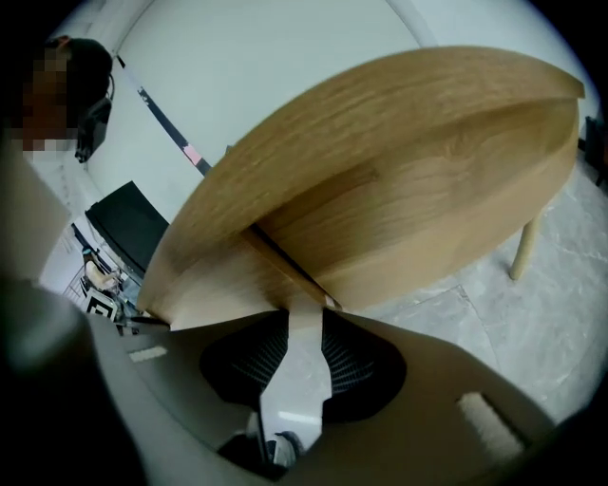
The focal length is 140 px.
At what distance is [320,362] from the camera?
0.352 meters

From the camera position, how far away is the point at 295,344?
425 mm

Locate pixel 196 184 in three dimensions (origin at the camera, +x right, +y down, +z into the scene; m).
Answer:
(-0.904, -0.455, 0.964)

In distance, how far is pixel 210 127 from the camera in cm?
72.1

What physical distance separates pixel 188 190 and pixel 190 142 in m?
0.394

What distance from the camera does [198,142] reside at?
786mm

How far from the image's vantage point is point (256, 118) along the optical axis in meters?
0.707

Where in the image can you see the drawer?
(218, 286)

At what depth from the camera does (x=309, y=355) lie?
0.377m

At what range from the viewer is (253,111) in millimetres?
676

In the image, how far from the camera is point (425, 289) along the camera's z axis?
0.320 m

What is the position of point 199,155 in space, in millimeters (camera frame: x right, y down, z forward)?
(-852, -675, 882)
